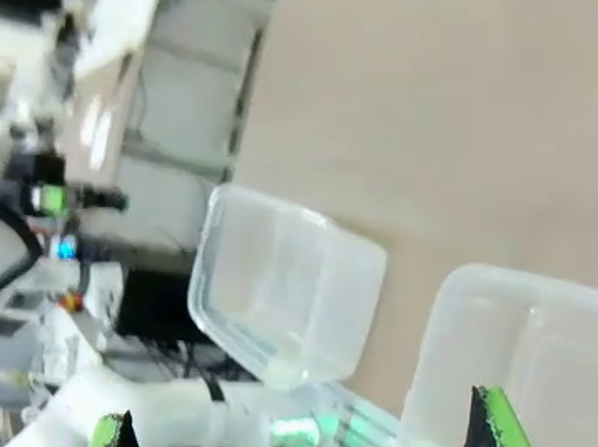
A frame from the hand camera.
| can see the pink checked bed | No. |
